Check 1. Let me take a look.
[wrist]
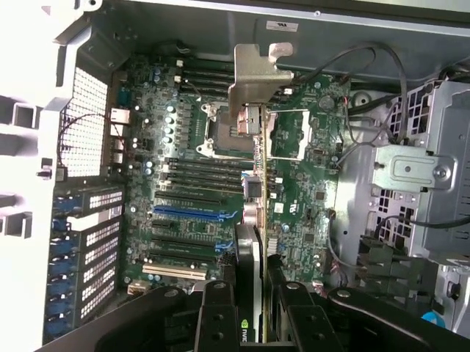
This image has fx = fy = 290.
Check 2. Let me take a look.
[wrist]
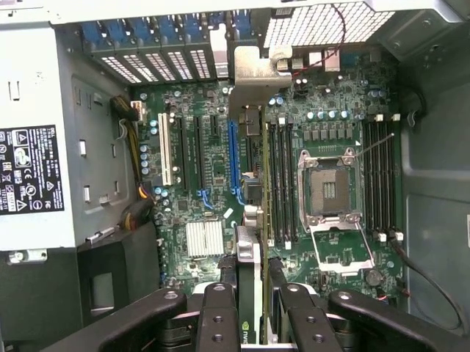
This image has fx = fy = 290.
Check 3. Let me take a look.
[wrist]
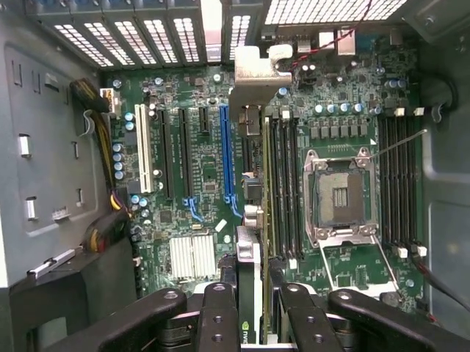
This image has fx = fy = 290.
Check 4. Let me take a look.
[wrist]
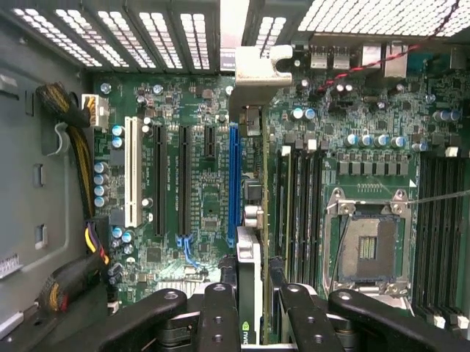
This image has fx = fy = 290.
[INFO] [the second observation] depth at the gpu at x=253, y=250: 5.5 inches
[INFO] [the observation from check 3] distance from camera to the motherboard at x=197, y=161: 11.6 inches
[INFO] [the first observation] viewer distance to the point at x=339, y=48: 12.1 inches
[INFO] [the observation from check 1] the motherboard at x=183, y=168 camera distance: 15.4 inches
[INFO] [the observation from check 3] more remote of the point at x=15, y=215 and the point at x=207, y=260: the point at x=207, y=260
